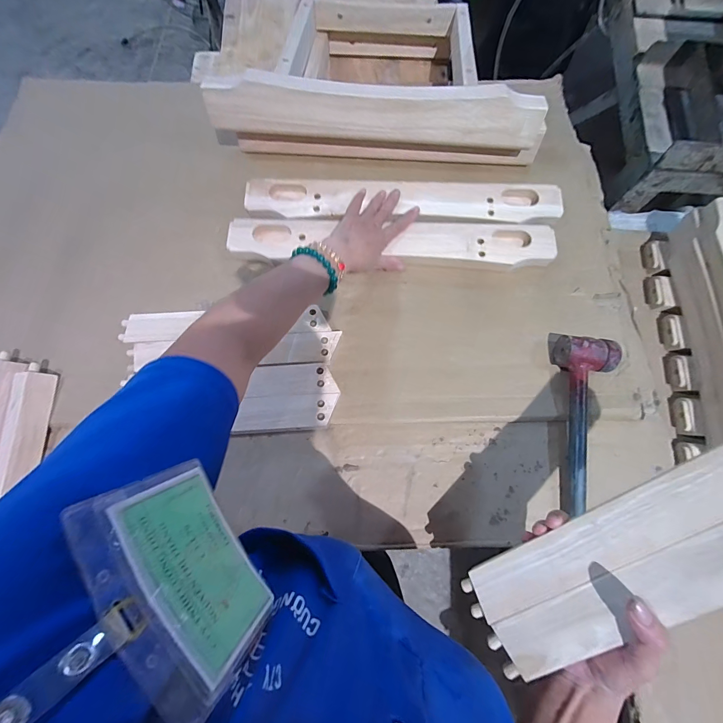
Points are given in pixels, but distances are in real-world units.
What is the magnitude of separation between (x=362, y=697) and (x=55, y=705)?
13.5cm

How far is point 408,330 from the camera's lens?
51.2cm

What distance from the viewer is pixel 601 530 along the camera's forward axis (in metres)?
0.292

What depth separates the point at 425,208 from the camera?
53.1 cm

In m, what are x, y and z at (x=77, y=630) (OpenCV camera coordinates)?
(-0.103, 0.097, 0.125)

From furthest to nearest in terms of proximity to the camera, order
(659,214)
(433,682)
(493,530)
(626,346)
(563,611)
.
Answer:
(659,214)
(626,346)
(493,530)
(563,611)
(433,682)

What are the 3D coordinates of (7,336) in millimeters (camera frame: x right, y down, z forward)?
(-501, -35, 490)

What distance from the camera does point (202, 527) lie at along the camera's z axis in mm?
192

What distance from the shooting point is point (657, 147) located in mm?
598

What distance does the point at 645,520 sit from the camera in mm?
278

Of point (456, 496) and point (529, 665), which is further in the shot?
point (456, 496)

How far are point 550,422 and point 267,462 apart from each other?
0.386m

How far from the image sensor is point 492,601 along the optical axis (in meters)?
0.318

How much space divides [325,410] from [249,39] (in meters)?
0.819

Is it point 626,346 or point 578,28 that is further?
point 578,28

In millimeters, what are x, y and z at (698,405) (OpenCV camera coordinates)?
(530, 69, 539)

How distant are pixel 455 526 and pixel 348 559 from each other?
0.231 meters

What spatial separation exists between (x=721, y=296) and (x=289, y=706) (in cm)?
72.5

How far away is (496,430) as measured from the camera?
0.467 m

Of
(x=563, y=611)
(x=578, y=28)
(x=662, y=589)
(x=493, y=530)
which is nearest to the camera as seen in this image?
(x=662, y=589)

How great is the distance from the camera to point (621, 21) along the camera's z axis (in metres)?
0.710

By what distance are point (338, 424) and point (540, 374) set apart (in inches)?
11.37

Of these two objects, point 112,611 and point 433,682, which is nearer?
point 112,611
